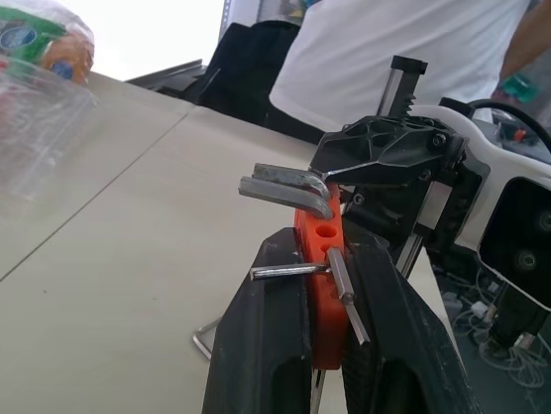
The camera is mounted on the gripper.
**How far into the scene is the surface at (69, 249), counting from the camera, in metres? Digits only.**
0.333

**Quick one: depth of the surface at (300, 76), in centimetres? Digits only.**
69.6

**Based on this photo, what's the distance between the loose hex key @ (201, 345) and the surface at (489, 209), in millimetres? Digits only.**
216

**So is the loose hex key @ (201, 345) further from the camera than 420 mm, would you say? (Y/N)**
N.

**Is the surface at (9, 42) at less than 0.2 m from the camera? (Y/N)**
N.

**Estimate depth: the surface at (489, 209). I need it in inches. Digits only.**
6.0

